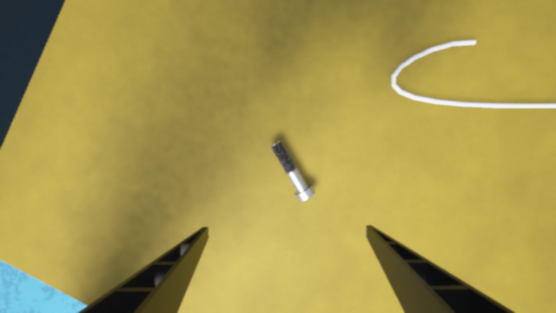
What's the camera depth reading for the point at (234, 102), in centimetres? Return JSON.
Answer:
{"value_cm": 27.9}
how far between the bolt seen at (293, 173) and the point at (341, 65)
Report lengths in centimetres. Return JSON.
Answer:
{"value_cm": 10.7}
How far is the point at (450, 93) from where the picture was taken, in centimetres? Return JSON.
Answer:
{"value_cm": 27.3}
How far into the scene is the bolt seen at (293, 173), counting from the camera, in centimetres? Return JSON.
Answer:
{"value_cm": 27.2}
